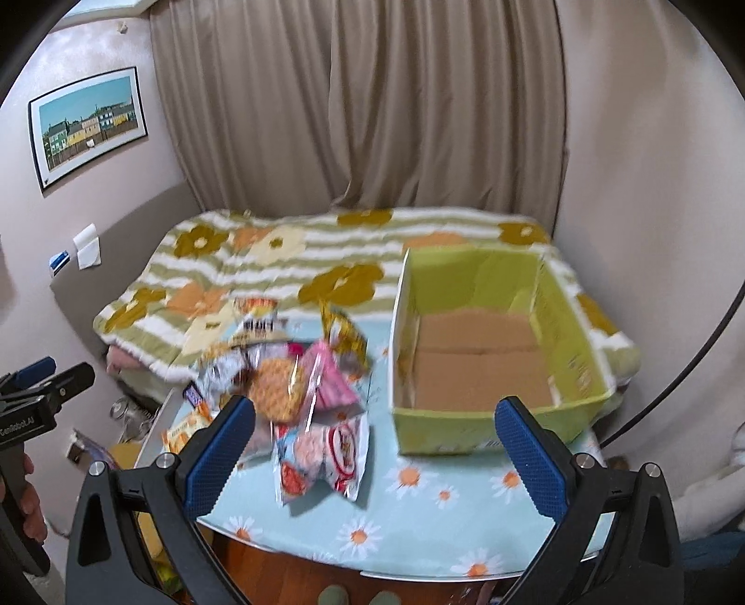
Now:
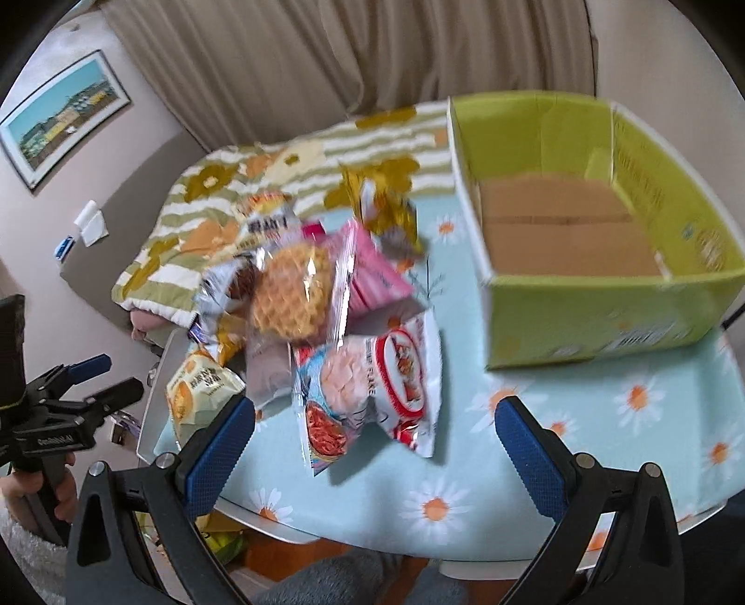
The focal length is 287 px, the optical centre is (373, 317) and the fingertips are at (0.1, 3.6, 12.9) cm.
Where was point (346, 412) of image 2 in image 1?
[308, 469]
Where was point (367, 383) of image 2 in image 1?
[322, 454]
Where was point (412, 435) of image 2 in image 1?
[346, 487]
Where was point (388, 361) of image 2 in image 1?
[335, 443]
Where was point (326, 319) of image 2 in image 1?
[299, 412]
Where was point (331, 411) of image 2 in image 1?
[298, 467]
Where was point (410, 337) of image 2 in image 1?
[350, 430]
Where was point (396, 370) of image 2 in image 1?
[339, 449]
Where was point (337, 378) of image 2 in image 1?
[304, 448]
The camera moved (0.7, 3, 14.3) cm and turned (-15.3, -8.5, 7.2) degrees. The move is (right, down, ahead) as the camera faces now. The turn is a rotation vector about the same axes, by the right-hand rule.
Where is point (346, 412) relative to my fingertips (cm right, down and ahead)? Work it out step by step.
In image 1: (308, 469)
Lens distortion: too large to triangulate
Estimated depth ≈ 18.8 cm
Right of the camera ≈ -1.8 cm
Down from the camera ≈ 6.5 cm
From the fingertips = (right, down, depth) − fingertips = (-1.8, 6.5, 18.8) − (0.1, 3.6, 12.9) = (-1.9, 2.9, 5.9) cm
Between the fingers? no
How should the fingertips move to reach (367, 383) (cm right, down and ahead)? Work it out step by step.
In image 1: (322, 454)
Lens distortion: too large to triangulate
Estimated depth ≈ 18.4 cm
Right of the camera = (x − centre x) × depth / focal length = (367 − 373) × 18.4 / 287 = -0.4 cm
Down from the camera = (y − centre y) × depth / focal length = (383 − 317) × 18.4 / 287 = 4.2 cm
From the fingertips = (right, down, depth) − fingertips = (-0.4, 4.2, 18.4) − (0.1, 3.6, 12.9) = (-0.5, 0.6, 5.5) cm
Between the fingers? no
